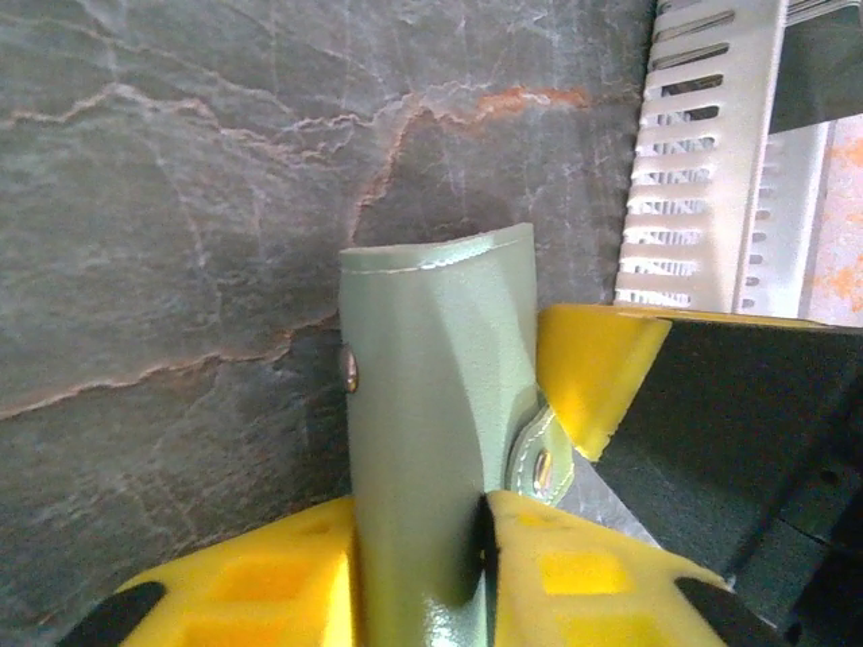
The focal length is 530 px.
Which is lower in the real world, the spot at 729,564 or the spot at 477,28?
The spot at 477,28
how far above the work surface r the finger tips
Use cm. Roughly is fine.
2cm
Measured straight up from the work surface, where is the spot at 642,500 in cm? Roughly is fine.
4cm
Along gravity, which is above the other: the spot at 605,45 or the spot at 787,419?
The spot at 787,419
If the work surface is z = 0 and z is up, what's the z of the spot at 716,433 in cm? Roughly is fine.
5cm
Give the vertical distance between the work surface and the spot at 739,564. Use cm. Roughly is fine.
6cm
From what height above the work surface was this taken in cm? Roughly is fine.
8cm
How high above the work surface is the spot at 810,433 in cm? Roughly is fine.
7cm
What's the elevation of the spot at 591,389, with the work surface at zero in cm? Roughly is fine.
3cm
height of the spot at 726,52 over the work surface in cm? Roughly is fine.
3cm
